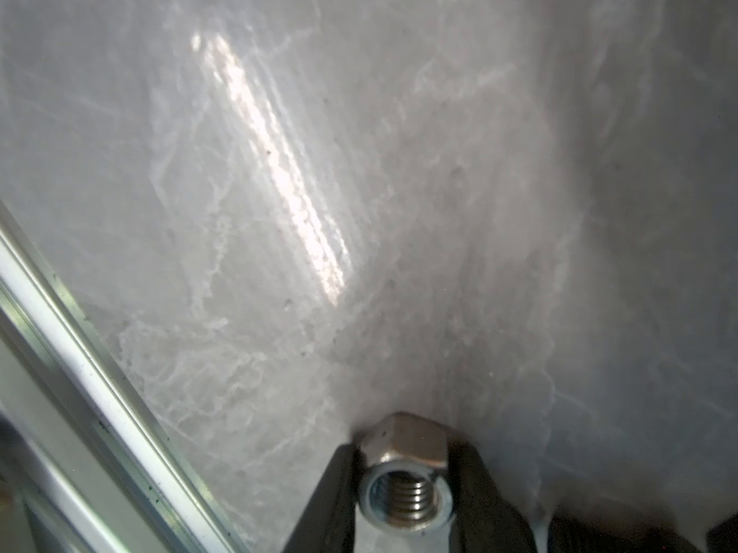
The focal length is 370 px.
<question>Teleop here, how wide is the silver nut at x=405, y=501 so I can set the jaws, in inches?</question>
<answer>It measures about 0.8 in.</answer>
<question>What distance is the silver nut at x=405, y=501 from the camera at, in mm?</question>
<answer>I'd say 91 mm.</answer>
